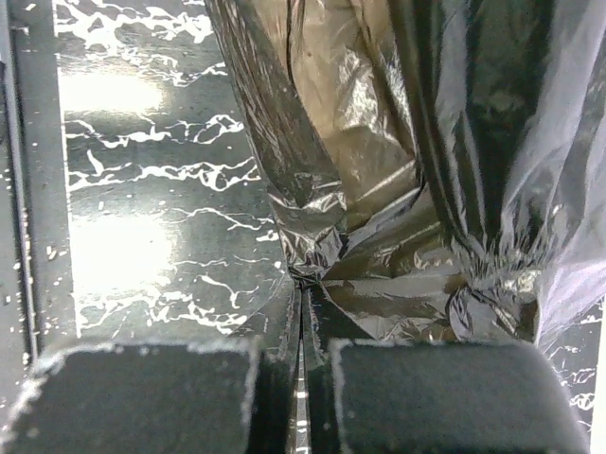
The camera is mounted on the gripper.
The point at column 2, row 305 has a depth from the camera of 33.2 cm.
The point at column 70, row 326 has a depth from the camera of 35.3 cm.
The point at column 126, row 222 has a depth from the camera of 35.5 cm.
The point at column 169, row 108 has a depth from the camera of 35.4 cm.
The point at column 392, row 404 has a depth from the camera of 3.7 cm.
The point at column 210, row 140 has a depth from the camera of 36.8 cm.
